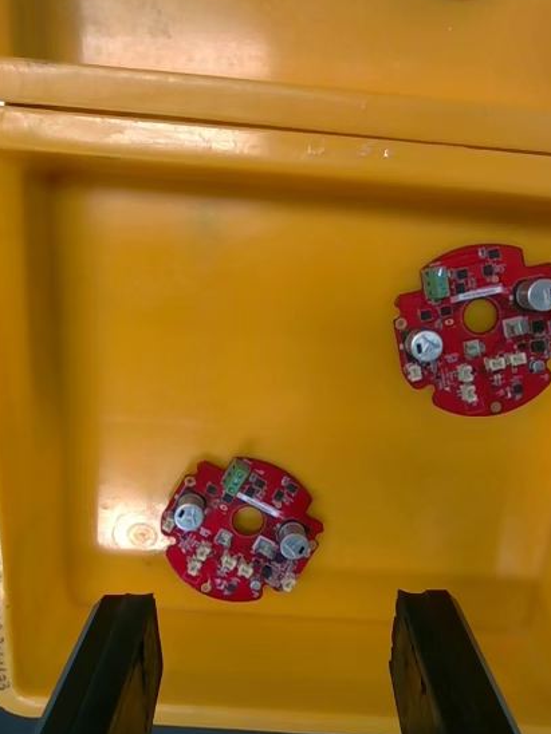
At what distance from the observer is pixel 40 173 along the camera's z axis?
250 mm

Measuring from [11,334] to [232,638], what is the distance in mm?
224

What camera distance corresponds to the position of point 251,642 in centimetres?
32.8

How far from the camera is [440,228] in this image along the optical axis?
10.56 inches

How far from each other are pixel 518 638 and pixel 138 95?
1.243 ft

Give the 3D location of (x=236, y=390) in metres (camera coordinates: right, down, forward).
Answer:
(-0.022, 0.013, 0.296)

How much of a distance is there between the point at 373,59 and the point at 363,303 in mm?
117

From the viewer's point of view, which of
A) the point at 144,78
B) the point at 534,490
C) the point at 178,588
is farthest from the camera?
the point at 178,588

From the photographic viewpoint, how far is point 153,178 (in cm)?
25.9

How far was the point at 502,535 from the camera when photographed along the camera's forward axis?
325 millimetres

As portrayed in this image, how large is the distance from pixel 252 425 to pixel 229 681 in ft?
0.49

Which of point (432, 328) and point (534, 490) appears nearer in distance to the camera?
point (432, 328)

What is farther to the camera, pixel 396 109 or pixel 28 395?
pixel 28 395

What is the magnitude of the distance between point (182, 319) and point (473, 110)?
0.17m

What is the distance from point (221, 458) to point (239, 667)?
125 mm

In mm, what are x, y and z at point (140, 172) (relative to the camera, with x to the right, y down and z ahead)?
(-63, -90, 243)

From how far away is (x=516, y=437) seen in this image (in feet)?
1.00

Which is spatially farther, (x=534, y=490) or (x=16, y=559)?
(x=534, y=490)

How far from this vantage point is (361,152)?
199 mm

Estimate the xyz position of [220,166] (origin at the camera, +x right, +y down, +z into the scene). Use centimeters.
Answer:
(-2.1, -7.8, 20.4)

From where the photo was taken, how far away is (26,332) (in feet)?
0.85

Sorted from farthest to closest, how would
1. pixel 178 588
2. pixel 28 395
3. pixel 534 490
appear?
pixel 178 588, pixel 534 490, pixel 28 395

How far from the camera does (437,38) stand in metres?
0.24
